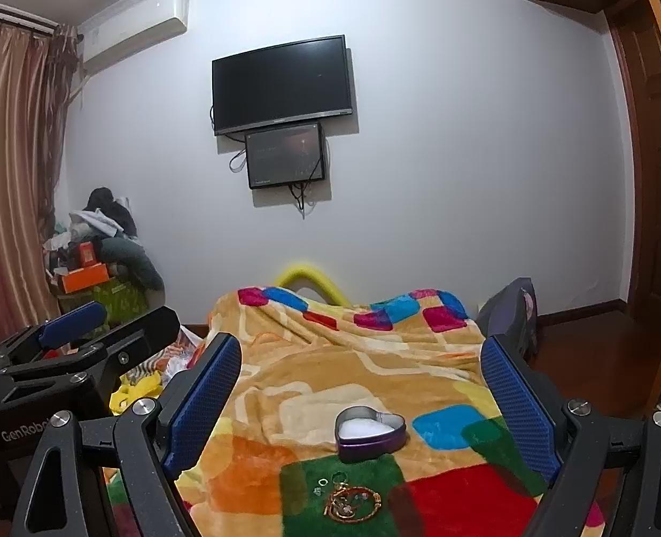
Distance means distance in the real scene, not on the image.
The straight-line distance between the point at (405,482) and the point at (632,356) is 172 centimeters.
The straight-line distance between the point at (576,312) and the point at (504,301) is 71 centimeters.
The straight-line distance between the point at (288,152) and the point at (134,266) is 110 centimeters.
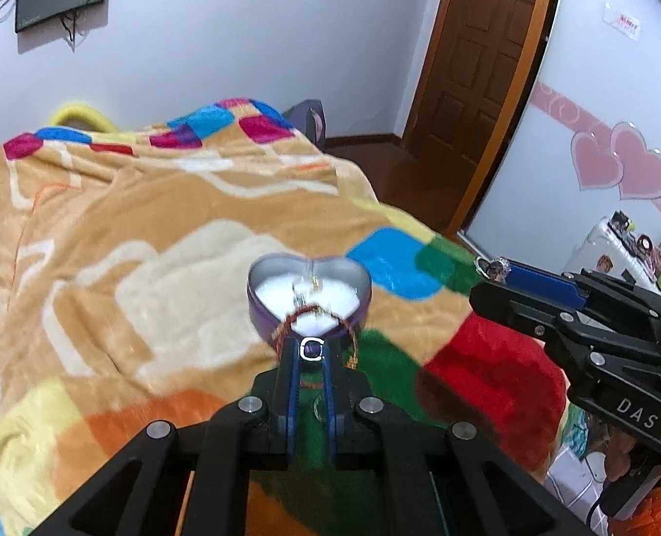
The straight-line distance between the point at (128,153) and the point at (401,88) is 195 centimeters.
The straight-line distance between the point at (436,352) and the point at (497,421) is 8 centimeters.
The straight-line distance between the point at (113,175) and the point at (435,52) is 202 centimeters.
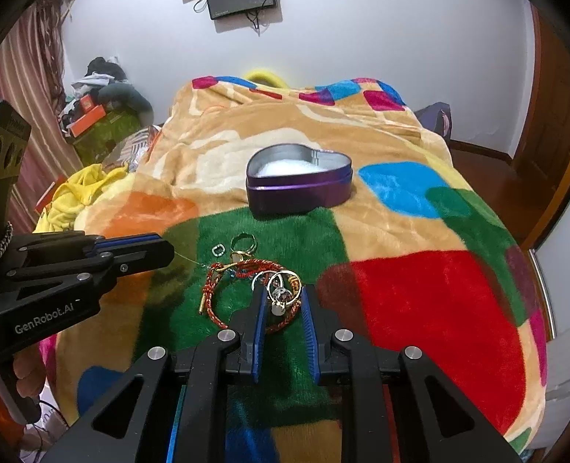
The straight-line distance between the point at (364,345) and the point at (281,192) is 13 centimeters.
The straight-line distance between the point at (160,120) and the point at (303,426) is 196 centimeters.
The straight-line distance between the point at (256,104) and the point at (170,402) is 43 centimeters.
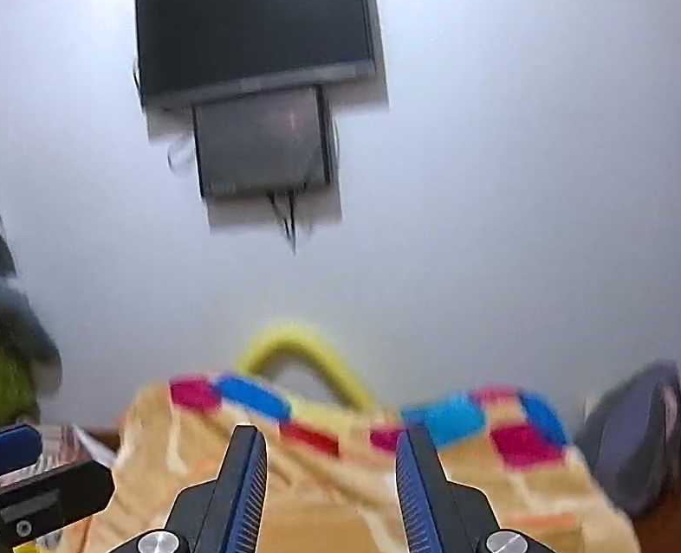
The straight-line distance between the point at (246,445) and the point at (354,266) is 150 centimeters.
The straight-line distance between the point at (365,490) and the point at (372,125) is 109 centimeters.
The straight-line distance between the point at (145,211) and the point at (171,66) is 48 centimeters.
